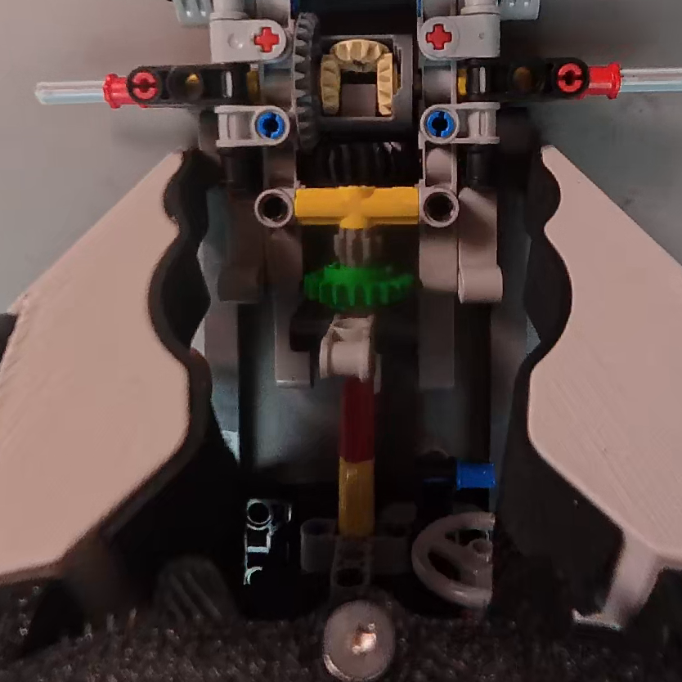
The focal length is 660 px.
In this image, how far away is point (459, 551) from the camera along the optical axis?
0.123m

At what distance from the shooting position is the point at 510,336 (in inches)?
6.15

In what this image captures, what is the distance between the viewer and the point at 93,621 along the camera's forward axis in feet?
0.232

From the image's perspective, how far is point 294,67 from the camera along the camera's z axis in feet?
0.395

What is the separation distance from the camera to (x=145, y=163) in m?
0.153

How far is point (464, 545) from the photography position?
0.422 ft

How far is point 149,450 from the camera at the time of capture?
76 mm

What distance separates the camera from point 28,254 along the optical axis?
0.527ft

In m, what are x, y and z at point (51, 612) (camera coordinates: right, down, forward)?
(-0.025, 0.023, 0.065)

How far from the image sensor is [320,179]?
0.437ft
